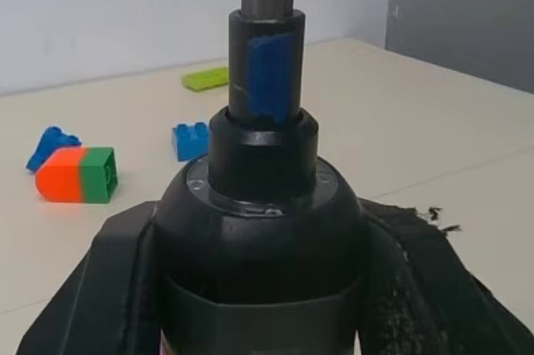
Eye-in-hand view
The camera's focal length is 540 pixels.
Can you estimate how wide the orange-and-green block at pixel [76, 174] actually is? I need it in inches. 2.2in, roughly.
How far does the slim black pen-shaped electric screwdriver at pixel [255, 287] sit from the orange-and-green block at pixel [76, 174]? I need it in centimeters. ~31.2cm
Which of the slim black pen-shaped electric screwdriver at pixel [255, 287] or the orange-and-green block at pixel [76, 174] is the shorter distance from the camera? The nearer one is the slim black pen-shaped electric screwdriver.
